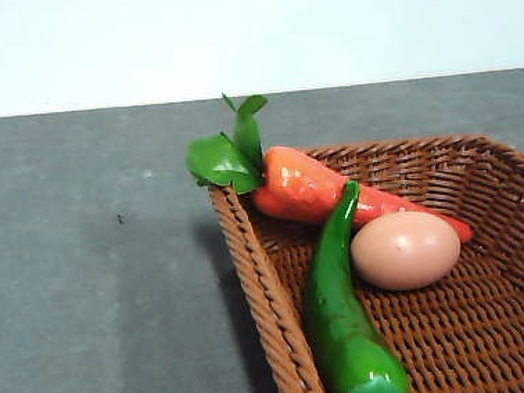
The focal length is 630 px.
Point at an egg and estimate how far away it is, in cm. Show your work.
Position in the image: (406, 249)
Edge pixels: (351, 251), (459, 251)
Size in the image = 459 - 351 = 108 px
True size ≈ 5.8 cm
Distance = focal length * true size / size in the image = 630 * 5.8 / 108 = 33.8 cm
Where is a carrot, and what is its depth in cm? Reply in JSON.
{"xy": [302, 188], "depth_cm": 36.8}
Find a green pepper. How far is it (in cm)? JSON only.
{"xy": [363, 378], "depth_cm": 25.4}
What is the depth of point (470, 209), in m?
0.419
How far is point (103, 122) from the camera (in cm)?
69.0
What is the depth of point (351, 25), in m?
0.739
